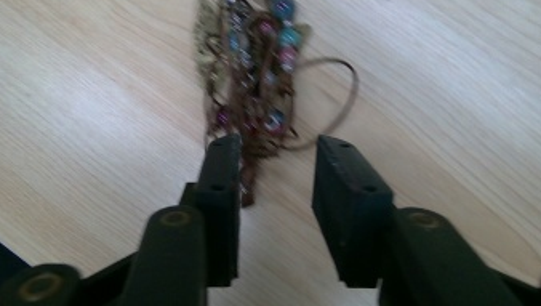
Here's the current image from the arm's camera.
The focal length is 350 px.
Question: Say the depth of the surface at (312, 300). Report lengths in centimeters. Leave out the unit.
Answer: 14.5

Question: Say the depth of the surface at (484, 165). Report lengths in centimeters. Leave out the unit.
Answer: 13.8

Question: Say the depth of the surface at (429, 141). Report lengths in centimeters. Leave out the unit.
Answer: 13.8

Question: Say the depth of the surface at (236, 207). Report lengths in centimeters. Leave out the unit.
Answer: 8.0

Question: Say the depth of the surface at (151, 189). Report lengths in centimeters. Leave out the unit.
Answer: 14.5

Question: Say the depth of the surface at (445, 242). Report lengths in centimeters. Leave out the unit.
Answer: 6.6

